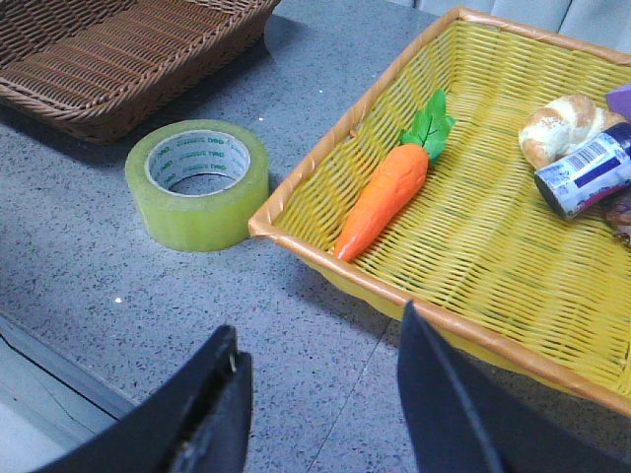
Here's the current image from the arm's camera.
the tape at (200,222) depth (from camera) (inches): 14.2
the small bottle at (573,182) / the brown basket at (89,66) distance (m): 0.494
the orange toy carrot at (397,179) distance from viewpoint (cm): 39.0
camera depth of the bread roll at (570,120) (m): 0.433
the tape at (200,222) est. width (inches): 4.1
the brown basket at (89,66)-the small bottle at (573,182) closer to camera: small bottle
